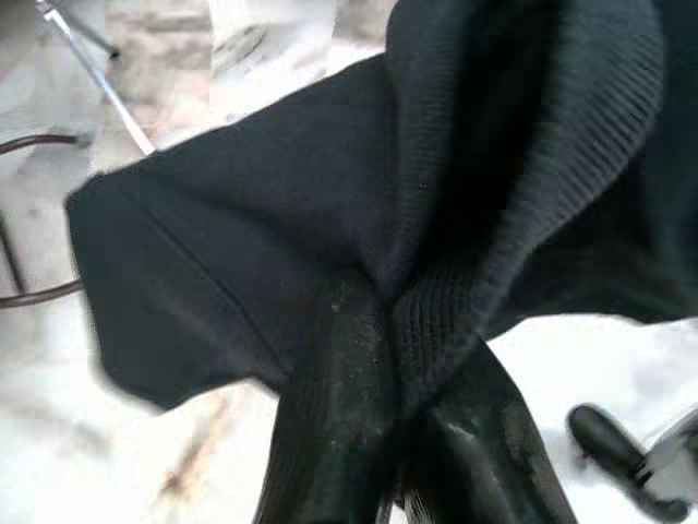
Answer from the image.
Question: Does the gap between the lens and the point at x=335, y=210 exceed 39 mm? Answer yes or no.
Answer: Yes

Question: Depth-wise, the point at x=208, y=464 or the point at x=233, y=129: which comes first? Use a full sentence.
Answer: In the depth comparison of the point at x=208, y=464 and the point at x=233, y=129, the closer one is the point at x=233, y=129.

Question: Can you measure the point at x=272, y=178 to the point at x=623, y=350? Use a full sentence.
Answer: The point at x=272, y=178 and the point at x=623, y=350 sit about 801 mm from each other.

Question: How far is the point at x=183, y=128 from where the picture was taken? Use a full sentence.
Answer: The distance between the lens and the point at x=183, y=128 is 1015 mm.

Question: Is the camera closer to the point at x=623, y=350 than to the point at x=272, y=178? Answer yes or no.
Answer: No

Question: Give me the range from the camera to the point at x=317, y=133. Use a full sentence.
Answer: From the lens, the point at x=317, y=133 is about 107 mm away.

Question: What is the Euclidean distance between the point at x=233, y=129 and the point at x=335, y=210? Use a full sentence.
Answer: Going straight from the point at x=233, y=129 to the point at x=335, y=210 covers 57 mm.

